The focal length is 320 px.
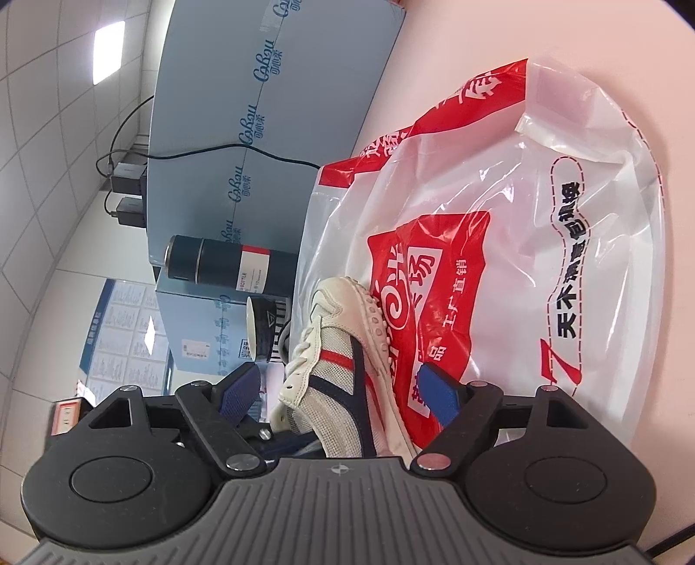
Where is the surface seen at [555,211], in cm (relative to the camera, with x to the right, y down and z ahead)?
(9.2, -3.3, 11.1)

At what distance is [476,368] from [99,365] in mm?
2679

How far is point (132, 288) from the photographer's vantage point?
7.949 ft

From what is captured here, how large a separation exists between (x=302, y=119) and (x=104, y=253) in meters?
3.019

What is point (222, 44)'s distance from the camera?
28.8cm

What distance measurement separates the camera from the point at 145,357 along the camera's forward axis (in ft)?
7.067

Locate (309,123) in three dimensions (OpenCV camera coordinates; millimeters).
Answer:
(-35, -215, 380)

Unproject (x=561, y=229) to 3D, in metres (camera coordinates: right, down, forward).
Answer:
(0.092, -0.025, 0.108)

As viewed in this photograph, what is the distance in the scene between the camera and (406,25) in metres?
0.287

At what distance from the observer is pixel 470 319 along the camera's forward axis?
6.27 inches

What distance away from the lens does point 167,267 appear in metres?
0.404

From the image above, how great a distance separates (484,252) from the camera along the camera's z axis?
159 millimetres

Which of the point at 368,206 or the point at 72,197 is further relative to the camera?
the point at 72,197

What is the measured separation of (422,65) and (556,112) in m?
0.219

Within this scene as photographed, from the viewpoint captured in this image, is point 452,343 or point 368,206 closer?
point 452,343

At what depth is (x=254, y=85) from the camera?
13.08 inches

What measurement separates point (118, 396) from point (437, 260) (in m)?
0.178

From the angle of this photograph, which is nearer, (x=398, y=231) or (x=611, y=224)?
(x=611, y=224)

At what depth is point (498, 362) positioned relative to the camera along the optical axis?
0.137 metres

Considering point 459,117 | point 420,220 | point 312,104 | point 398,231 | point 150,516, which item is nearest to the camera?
point 150,516

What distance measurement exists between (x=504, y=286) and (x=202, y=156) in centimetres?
39.9

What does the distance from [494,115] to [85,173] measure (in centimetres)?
369.1

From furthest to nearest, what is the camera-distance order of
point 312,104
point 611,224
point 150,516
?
point 312,104
point 611,224
point 150,516
